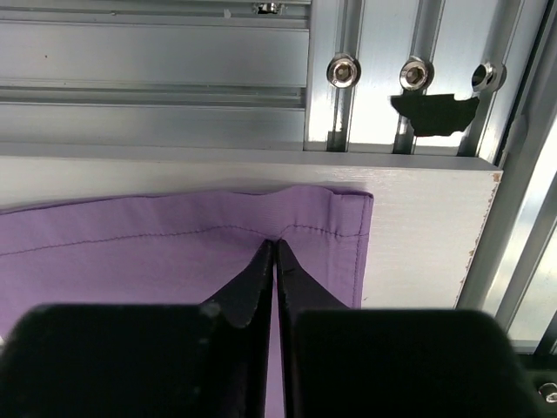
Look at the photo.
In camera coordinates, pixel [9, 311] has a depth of 16.7 cm.
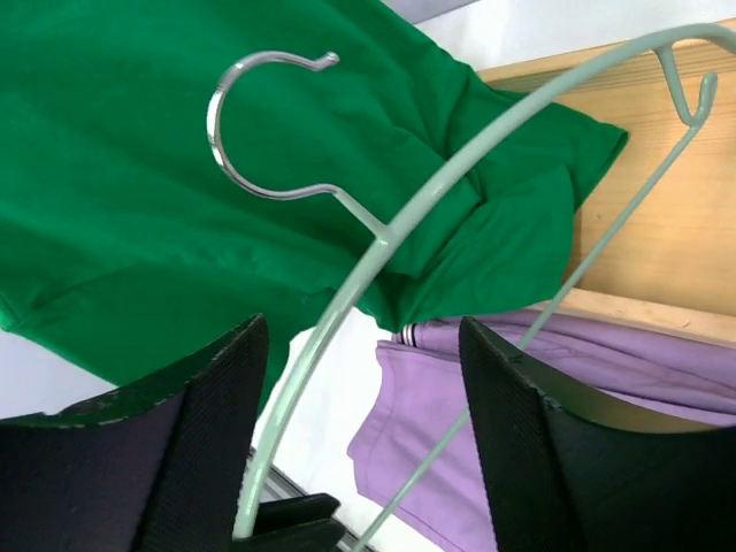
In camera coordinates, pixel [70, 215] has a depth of 26.1 cm.
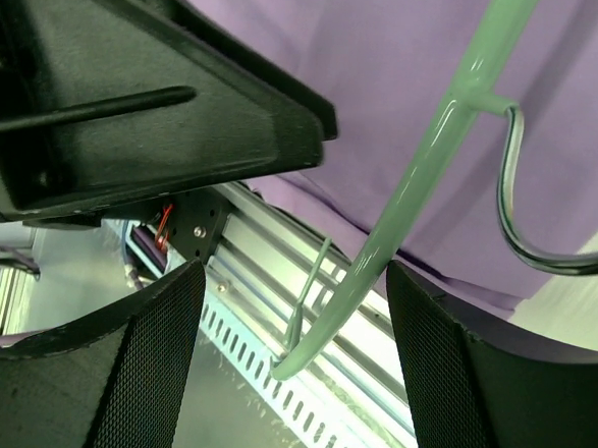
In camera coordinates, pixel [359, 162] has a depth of 22.8 cm.
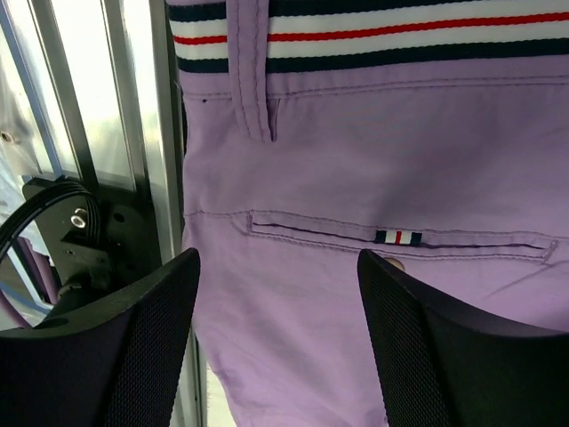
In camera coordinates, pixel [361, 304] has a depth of 19.2 cm.
